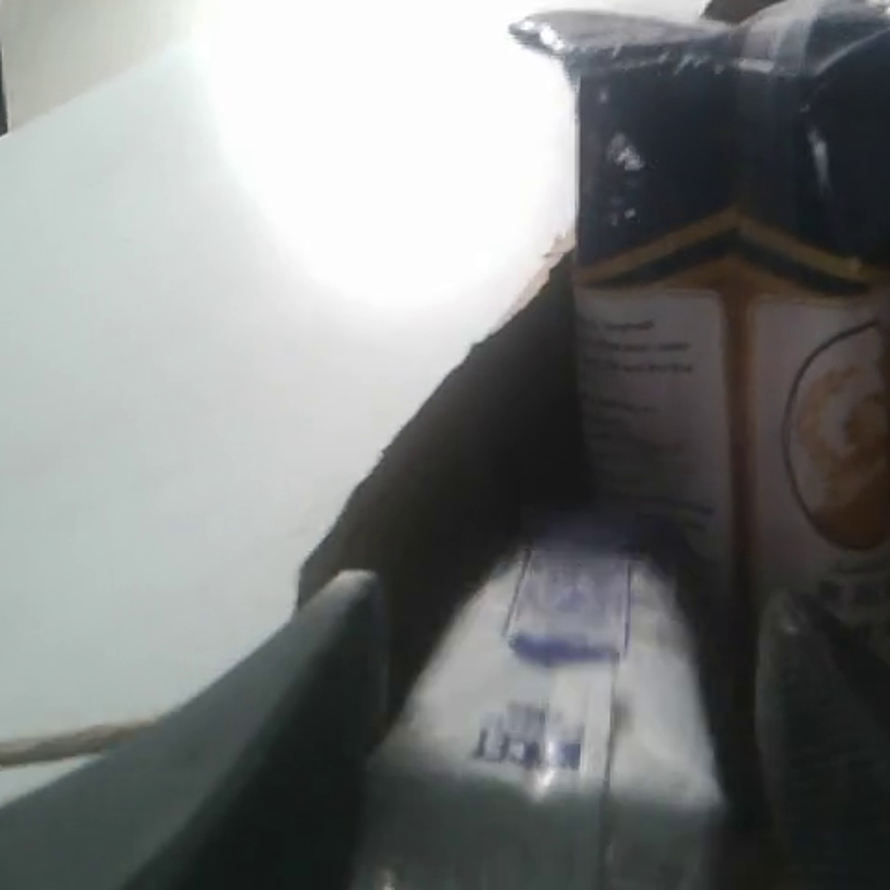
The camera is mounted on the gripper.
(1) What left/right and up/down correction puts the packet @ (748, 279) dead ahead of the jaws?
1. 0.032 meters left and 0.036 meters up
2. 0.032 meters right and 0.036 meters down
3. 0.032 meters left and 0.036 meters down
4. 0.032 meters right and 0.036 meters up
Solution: 4.
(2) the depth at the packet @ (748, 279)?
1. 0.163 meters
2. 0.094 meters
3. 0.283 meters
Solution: 1.
